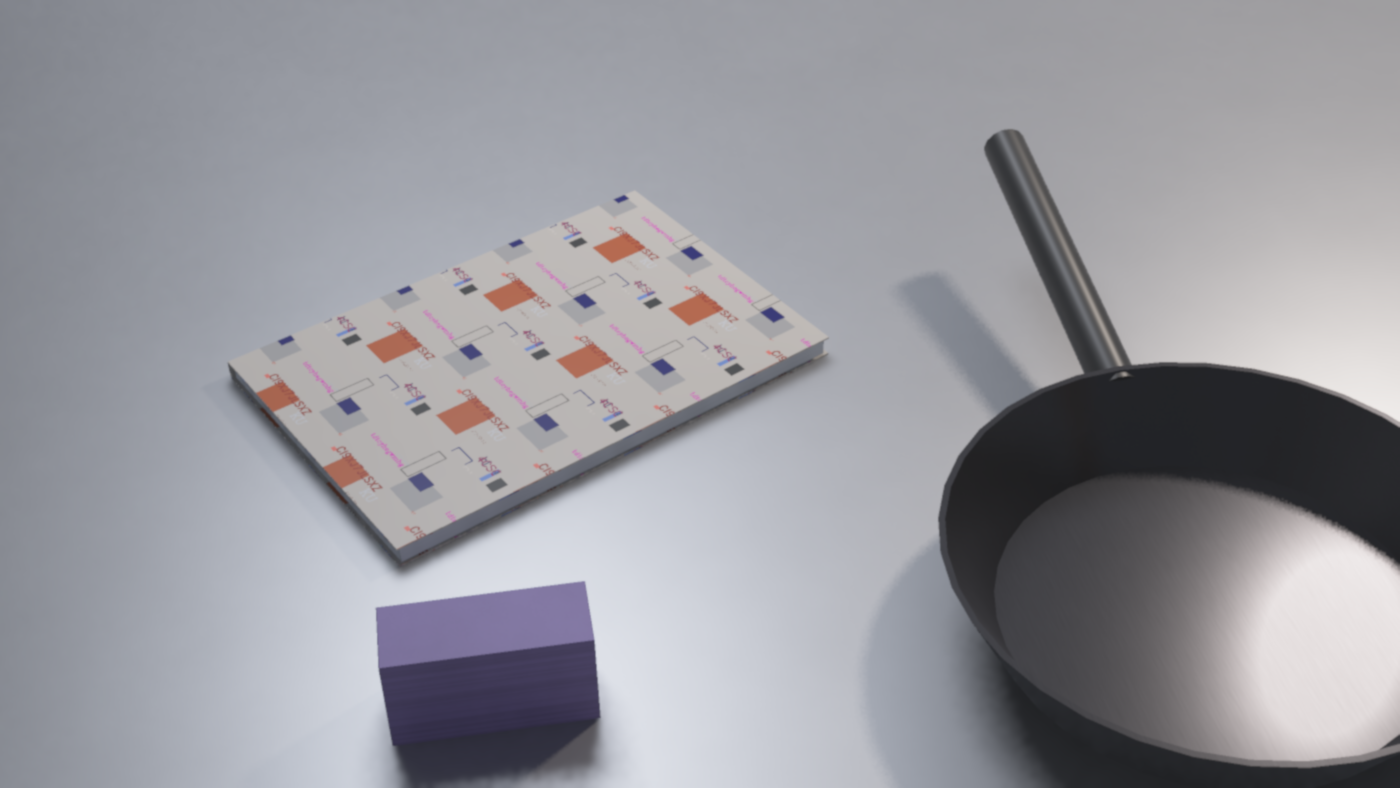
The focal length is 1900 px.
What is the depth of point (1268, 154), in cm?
110.3
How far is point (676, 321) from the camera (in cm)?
97.1
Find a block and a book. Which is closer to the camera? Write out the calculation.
Block: pixel (487, 663), depth ~ 75.2 cm
Book: pixel (521, 371), depth ~ 94.2 cm
Comparison: 75.2 < 94.2
Answer: block
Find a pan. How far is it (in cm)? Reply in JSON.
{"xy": [1182, 548], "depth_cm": 84.8}
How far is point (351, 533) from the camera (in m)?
0.871
